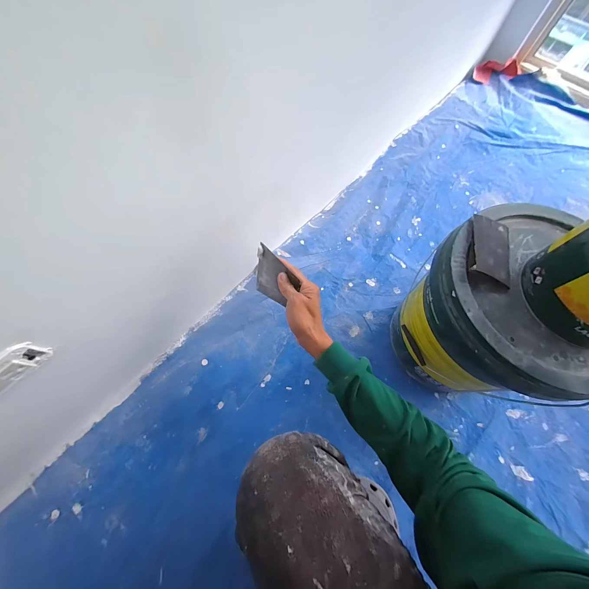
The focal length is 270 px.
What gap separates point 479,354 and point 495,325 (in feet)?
0.154

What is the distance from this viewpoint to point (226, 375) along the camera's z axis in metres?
0.631

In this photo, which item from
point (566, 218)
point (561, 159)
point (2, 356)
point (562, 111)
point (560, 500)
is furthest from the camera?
point (562, 111)

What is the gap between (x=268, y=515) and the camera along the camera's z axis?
0.821ft

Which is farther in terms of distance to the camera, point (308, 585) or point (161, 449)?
point (161, 449)

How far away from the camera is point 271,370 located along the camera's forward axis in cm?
64.5

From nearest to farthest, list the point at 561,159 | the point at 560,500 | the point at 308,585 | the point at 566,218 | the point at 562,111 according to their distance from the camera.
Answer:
1. the point at 308,585
2. the point at 566,218
3. the point at 560,500
4. the point at 561,159
5. the point at 562,111

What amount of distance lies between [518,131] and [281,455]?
4.520 ft

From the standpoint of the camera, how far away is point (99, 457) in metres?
0.563

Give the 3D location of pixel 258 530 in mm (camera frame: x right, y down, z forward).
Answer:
(-34, 218, 253)

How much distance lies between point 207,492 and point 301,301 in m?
0.450

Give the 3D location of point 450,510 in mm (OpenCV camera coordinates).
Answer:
(163, 225, 285)

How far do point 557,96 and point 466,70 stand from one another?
1.331 ft

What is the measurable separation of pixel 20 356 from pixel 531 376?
651mm

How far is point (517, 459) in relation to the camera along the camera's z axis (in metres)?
0.597

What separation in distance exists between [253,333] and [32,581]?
0.582 meters

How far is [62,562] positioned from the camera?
497 mm

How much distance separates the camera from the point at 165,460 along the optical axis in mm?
569

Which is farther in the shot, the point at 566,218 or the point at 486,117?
the point at 486,117

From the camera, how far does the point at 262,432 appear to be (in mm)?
587

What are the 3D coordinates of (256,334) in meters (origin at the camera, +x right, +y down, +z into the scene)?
(-0.094, 0.099, 0.677)

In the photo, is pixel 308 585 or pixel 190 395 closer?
pixel 308 585

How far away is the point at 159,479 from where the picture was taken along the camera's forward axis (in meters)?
0.556
